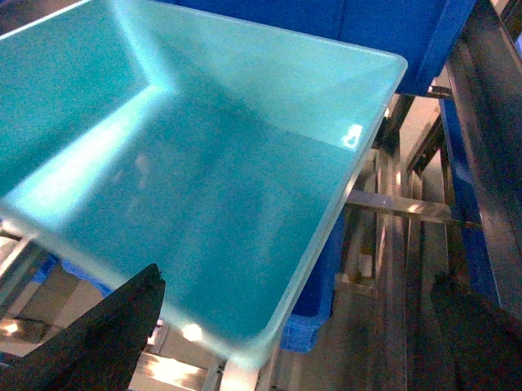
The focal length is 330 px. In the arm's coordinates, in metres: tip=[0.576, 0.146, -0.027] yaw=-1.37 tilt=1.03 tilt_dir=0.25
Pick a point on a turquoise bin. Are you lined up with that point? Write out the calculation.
Turquoise bin: at (191, 142)
Where the gripper would land if lowered straight down: (297, 308)
Error right in the picture ≈ -0.116 m
Error up in the picture ≈ 0.210 m
Picture right, in the arm's axes = (cos(yaw), sin(yaw)) = (cos(-1.37), sin(-1.37)) = (0.199, -0.980)
Picture up, in the arm's axes = (-sin(yaw), cos(yaw)) = (0.980, 0.199)
Move = error right × picture right + error up × picture up = -0.116 × (0.199, -0.980) + 0.210 × (0.980, 0.199) = (0.183, 0.155) m
Goal = tip + move = (0.576, 0.146) + (0.183, 0.155) = (0.759, 0.301) m
Distance to move = √(0.183² + 0.155²) = 0.240 m
Lined up (within 0.02 m)? 0.240 ≥ 0.02, so no
